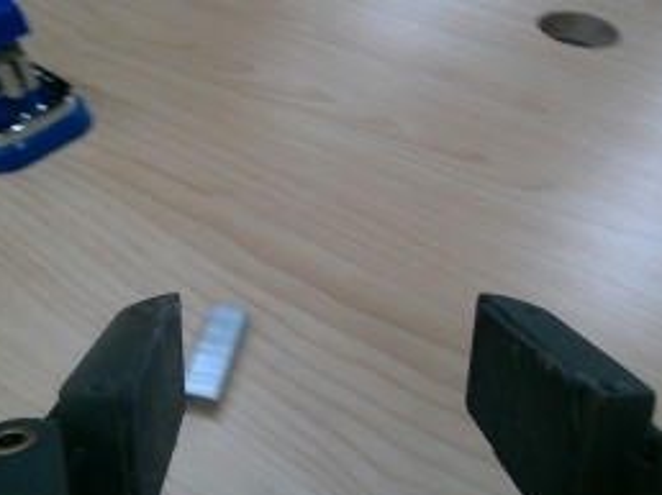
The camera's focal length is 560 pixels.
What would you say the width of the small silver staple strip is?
~1.4 cm
